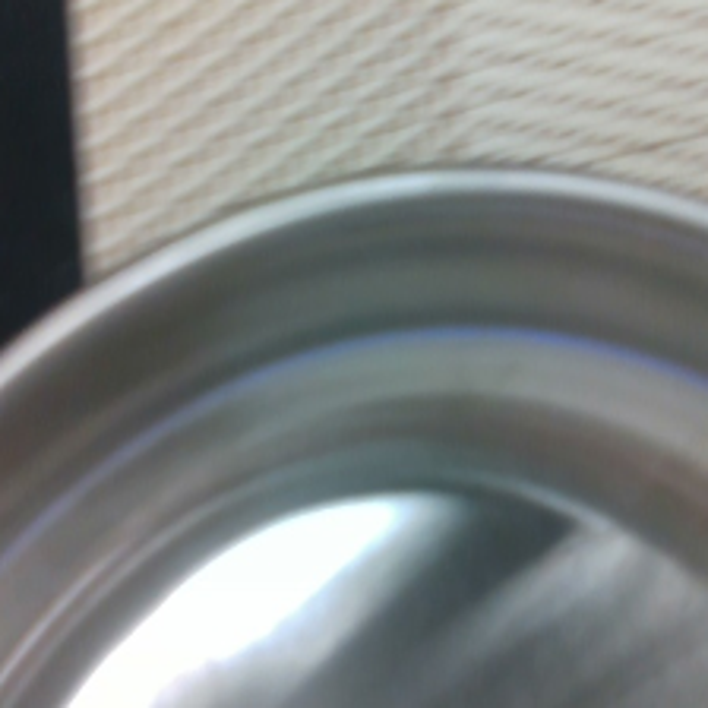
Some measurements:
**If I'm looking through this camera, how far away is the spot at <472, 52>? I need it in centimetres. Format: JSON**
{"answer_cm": 9.0}

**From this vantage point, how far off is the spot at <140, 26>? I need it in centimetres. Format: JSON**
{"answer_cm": 9.0}

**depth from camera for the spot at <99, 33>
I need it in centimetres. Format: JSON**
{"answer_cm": 9.0}

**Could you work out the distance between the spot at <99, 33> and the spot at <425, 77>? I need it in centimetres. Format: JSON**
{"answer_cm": 3.8}

